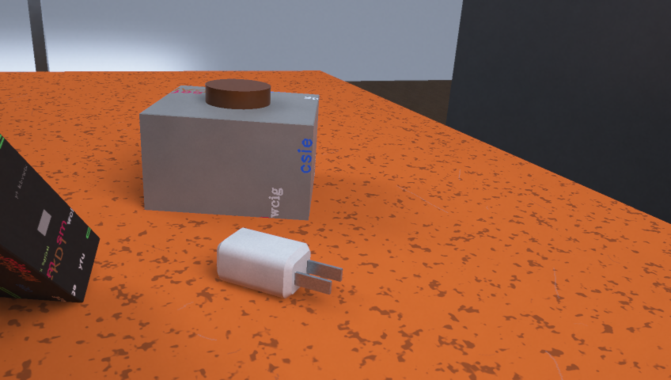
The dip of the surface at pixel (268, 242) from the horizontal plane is 0°.
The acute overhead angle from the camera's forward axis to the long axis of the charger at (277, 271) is 69°.
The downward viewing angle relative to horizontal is 21°.
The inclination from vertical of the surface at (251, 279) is 1°.
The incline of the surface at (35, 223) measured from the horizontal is 90°.
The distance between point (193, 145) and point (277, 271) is 11.1 cm.
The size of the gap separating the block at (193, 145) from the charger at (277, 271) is 5.7 cm.
